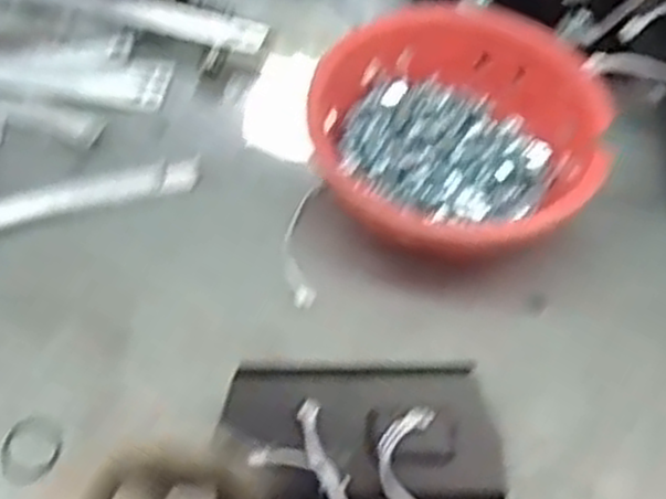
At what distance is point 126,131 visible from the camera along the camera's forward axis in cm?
59.6

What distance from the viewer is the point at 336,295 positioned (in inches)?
21.02

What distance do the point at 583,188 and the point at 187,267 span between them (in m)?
0.24

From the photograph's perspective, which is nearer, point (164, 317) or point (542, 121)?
point (164, 317)

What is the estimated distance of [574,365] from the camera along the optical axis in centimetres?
52.7

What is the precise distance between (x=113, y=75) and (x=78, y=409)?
0.844 ft

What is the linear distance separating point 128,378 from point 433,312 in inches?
7.33

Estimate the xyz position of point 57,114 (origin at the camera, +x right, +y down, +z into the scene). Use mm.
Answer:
(-198, -97, 597)

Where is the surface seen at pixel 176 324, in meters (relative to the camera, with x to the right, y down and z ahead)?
(-0.096, 0.045, 0.516)

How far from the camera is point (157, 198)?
0.57m

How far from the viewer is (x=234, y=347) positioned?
20.20 inches

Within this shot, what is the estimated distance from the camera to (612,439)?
1.652 feet

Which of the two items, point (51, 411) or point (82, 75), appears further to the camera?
point (82, 75)

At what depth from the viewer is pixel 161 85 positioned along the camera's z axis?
0.62 m

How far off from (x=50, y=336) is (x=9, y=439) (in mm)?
65

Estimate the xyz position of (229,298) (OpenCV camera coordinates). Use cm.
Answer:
(-6.5, 3.0, 52.6)

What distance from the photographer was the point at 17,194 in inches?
22.01

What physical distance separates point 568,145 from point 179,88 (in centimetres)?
27.2

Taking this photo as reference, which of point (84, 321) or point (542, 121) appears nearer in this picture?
point (84, 321)

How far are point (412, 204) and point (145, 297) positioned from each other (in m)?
0.17

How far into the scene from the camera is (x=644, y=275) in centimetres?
56.1
